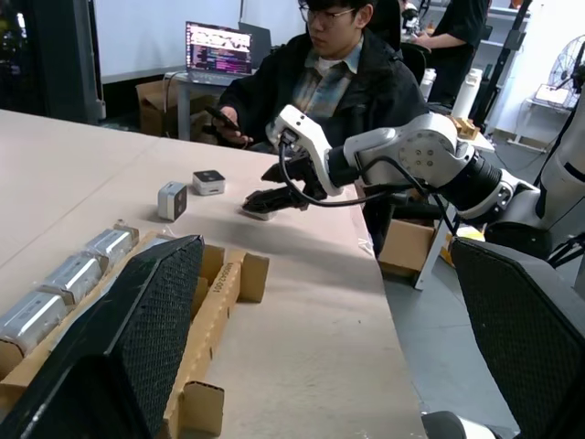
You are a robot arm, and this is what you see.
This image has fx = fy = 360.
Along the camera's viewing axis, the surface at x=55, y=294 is 260 mm out.
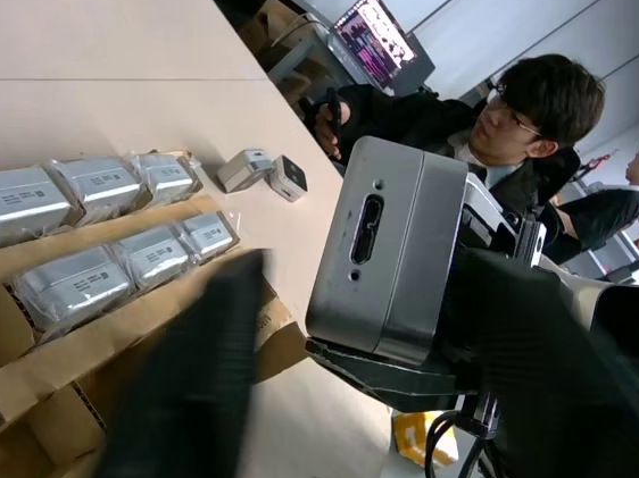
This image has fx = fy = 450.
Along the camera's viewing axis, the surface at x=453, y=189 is 109 mm out.
